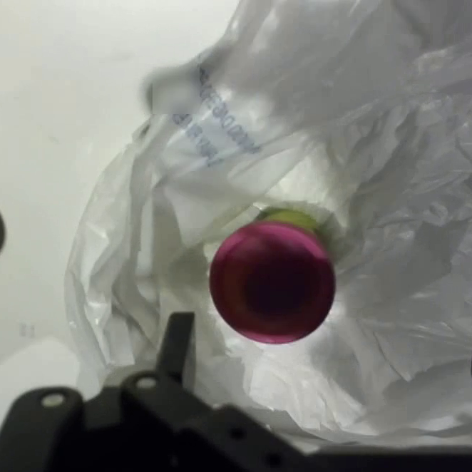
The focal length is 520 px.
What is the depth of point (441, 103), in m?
0.209
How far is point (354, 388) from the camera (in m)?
0.283
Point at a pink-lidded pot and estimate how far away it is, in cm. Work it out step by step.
Location: (271, 281)
Edges: (251, 222), (293, 341)
Size in the image = √((293 − 251)² + (341 − 222)²) = 126 px
Physical size ≈ 5.2 cm
Depth = focal length × physical size ÷ size in the image = 520 × 5.2 ÷ 126 = 21.5 cm
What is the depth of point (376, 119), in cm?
21.0
